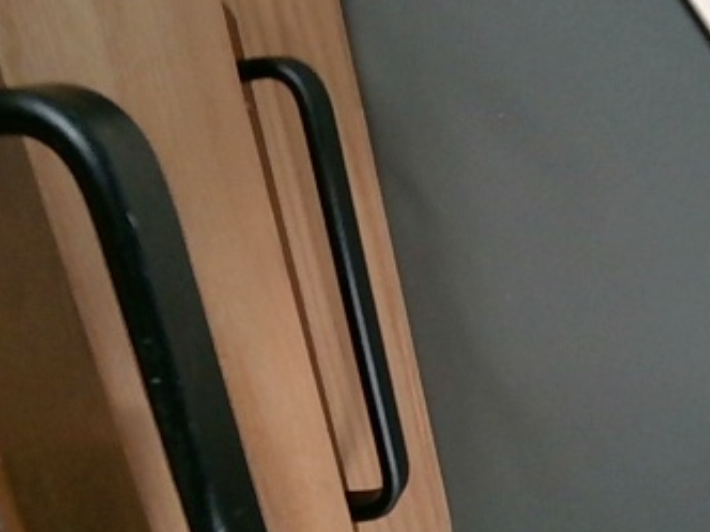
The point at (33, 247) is 10.2 in above the table.
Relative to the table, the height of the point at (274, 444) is 7.9 in.
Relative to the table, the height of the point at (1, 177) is 10.3 in.
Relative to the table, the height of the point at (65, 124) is 10.8 in.
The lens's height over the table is 15.0 in.
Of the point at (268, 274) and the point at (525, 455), the point at (268, 274) is higher.
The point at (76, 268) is 9.9 in above the table.
